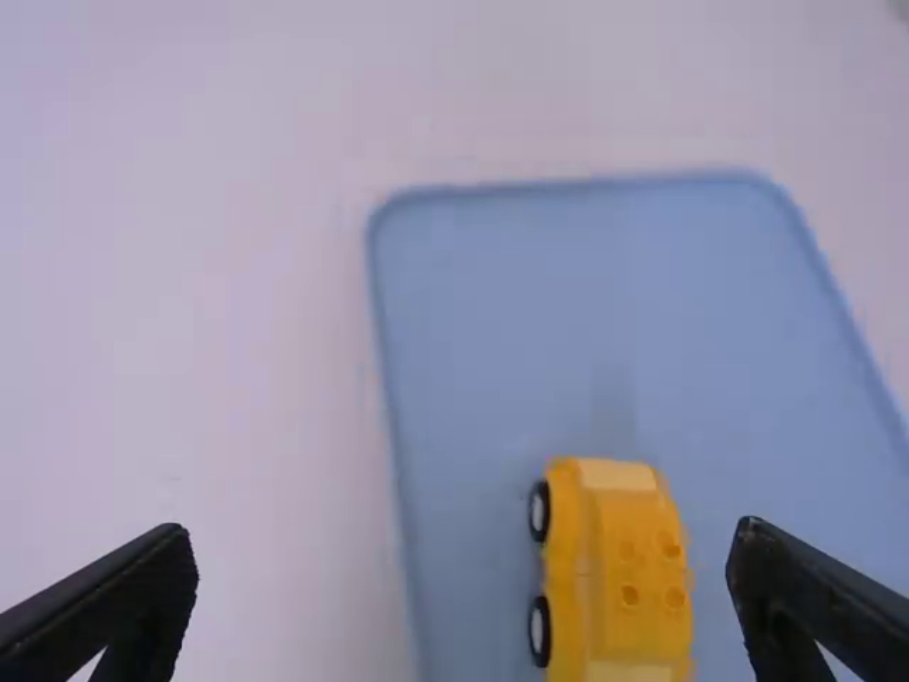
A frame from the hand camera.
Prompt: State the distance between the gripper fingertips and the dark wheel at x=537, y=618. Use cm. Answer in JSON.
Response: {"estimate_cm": 16.8}

